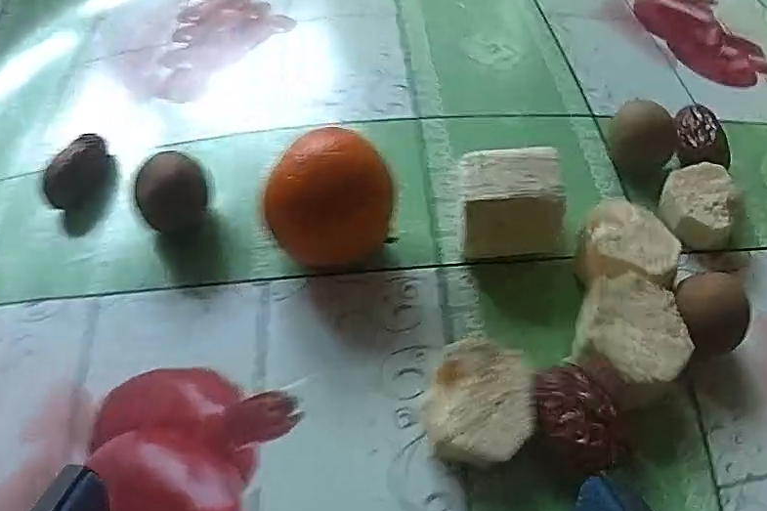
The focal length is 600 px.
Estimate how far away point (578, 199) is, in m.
0.167
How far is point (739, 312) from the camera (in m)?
0.125
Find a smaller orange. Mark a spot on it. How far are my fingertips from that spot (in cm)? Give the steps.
Where the fingertips would meet: at (340, 475), depth ~ 13.1 cm
Smaller orange: at (329, 197), depth ~ 14.1 cm
Forward = object depth - fingertip depth = 14.1 - 13.1 = 1.0 cm
Right of the fingertips ~ -0.3 cm
Down from the fingertips ~ -6.3 cm
Total distance = sqrt(forward**2 + right**2 + down**2) = sqrt(1.0**2 + (-0.3)**2 + (-6.3)**2) = 6.4 cm
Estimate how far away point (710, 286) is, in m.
0.128
